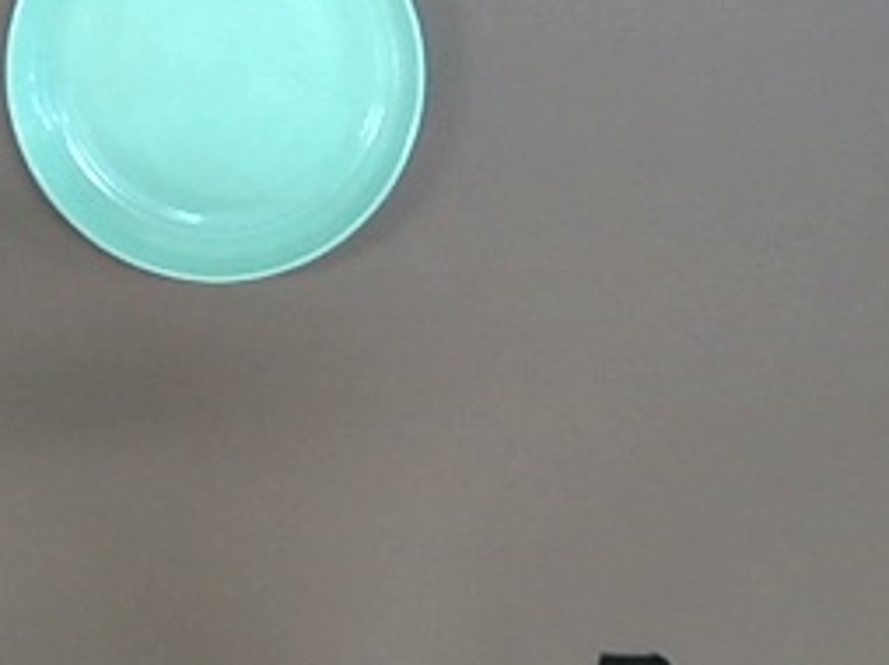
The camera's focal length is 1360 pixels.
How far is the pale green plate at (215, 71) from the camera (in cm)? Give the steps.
True span ≈ 19.9 cm
Edge pixels: (5, 73), (425, 73)
Apparent span = 425 − 5 = 420 px
Distance from the camera = focal length × true span ÷ apparent span = 1360 × 19.9 ÷ 420 = 64.4 cm
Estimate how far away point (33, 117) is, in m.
0.652
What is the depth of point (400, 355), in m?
0.689
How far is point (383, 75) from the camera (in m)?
0.652
